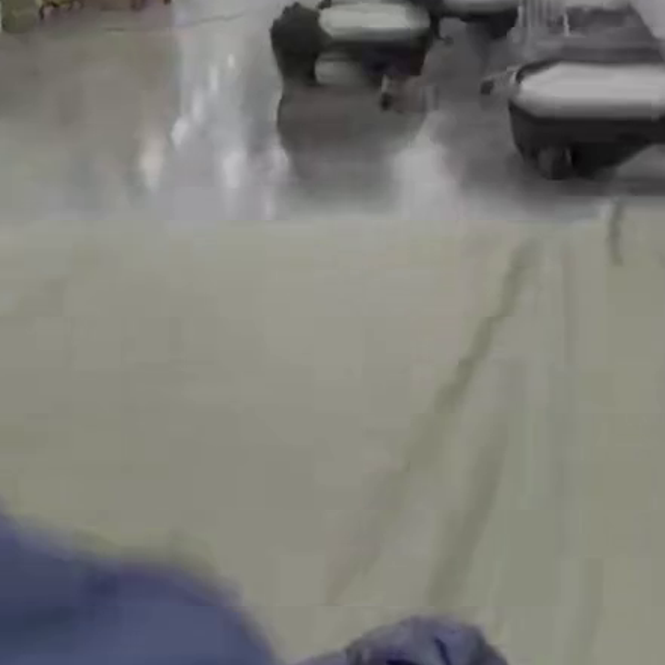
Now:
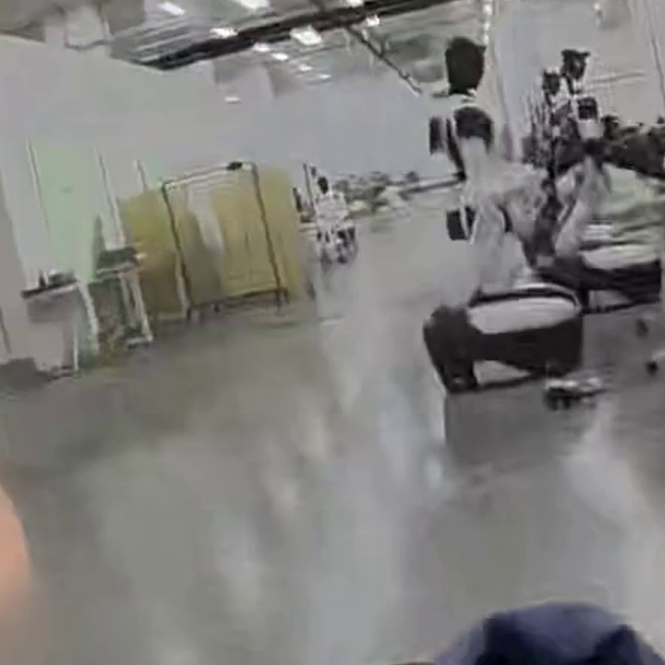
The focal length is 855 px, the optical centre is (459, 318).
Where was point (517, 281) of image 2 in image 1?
out of view
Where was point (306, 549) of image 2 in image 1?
[127, 204]
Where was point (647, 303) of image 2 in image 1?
[495, 38]
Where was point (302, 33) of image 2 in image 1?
out of view
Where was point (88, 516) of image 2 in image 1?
out of view
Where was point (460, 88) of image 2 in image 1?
out of view
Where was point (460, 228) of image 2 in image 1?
out of view
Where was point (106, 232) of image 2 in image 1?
out of view
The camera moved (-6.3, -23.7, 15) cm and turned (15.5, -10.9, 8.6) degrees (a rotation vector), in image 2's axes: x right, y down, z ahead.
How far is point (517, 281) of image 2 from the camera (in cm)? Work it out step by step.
Same point in image 1: out of view, so can't triangulate
Depth ~ 411.8 cm
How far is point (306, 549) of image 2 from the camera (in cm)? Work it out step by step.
Same point in image 1: (127, 204)
Lens distortion: too large to triangulate
Depth ~ 257.9 cm
